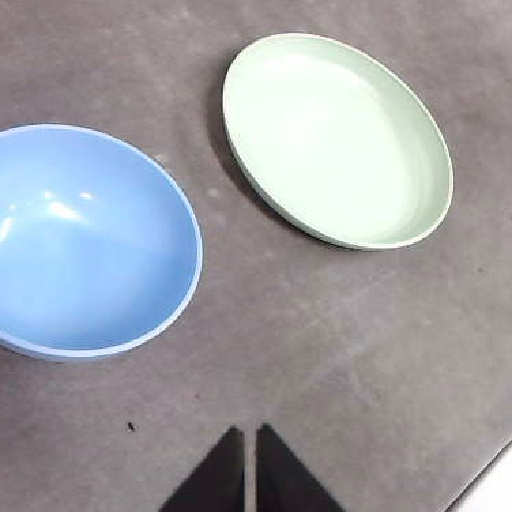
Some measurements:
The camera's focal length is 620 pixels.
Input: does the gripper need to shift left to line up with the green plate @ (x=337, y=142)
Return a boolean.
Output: false
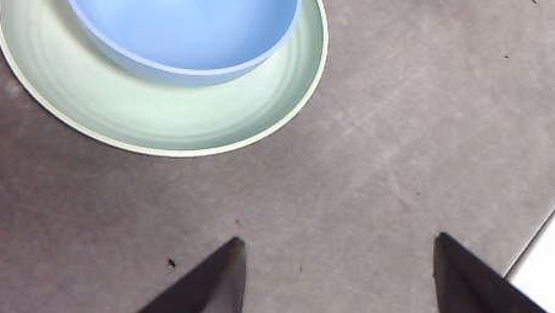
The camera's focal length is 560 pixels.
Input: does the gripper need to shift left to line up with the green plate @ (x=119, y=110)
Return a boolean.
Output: true
